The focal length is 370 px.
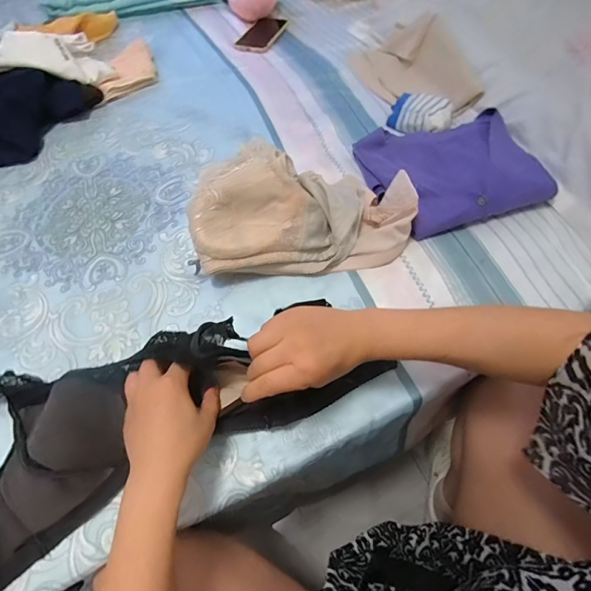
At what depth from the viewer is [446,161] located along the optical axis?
0.546 metres

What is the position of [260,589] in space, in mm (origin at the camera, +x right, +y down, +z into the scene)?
(-37, 306, 381)

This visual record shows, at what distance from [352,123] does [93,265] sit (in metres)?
0.496

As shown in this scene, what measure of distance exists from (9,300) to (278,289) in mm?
354

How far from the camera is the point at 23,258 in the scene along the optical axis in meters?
0.518

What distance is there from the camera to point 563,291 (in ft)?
1.563

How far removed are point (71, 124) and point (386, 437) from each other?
2.468 ft

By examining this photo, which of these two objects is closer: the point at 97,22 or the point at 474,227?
the point at 474,227

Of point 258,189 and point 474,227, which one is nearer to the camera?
point 258,189

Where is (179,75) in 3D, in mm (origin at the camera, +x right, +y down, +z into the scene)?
(-235, -446, 741)

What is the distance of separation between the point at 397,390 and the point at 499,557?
22.9 cm

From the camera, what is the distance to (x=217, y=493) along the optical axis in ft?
1.218

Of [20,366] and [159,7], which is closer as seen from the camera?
[20,366]

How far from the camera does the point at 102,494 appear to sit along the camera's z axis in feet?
1.197

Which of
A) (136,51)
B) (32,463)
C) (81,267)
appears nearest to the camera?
(32,463)

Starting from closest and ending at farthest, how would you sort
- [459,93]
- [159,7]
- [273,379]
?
[273,379] → [459,93] → [159,7]

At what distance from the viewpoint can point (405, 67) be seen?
73.1 cm

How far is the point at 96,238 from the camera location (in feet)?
1.743

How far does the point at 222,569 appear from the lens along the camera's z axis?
36.9 cm

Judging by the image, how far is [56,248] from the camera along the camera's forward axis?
52.4 centimetres

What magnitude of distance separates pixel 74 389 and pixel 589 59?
2.880 ft

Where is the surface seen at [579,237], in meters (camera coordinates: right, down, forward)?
(0.397, -0.081, 0.511)

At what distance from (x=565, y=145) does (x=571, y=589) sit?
54.4 cm
